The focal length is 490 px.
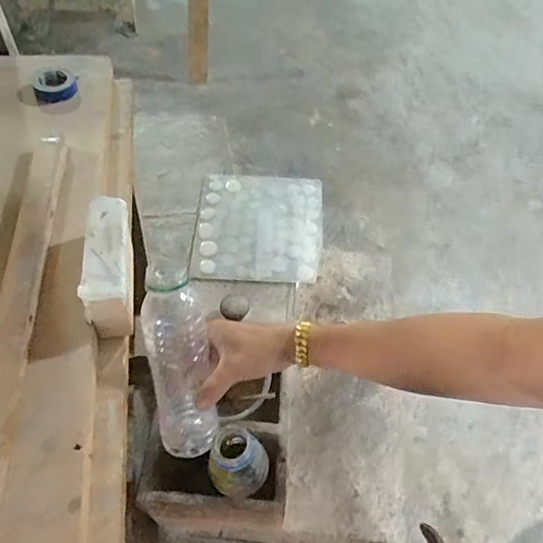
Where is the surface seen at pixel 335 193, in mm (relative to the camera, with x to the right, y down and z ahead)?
(256, -315, 1979)

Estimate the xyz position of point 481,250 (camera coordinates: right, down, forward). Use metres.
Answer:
(0.735, -0.073, 1.719)

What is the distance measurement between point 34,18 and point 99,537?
234.1 cm

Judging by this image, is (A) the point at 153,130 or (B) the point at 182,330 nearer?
(B) the point at 182,330

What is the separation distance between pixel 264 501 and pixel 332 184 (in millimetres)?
1587

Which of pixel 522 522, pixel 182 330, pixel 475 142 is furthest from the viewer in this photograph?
pixel 475 142

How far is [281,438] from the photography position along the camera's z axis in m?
0.558

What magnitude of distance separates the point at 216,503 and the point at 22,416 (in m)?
0.223

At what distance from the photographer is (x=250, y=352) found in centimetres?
49.5

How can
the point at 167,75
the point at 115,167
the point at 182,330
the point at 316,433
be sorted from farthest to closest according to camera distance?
1. the point at 167,75
2. the point at 316,433
3. the point at 115,167
4. the point at 182,330

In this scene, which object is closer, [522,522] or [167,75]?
[522,522]

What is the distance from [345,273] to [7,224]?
1.850 ft

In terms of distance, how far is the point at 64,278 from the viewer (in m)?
0.484

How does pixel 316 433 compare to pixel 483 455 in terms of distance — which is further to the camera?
pixel 483 455

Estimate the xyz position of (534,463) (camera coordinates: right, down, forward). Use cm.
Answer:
(66.6, 48.7, 124.5)

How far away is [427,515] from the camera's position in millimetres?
1196

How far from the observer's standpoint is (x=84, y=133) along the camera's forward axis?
0.637 meters

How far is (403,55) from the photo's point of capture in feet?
7.552

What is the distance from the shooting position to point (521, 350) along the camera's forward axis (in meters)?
0.386

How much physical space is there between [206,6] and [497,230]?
1395 mm

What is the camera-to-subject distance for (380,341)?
45.7cm

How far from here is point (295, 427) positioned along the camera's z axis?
71.6 cm

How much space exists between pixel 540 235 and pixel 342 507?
4.752 feet
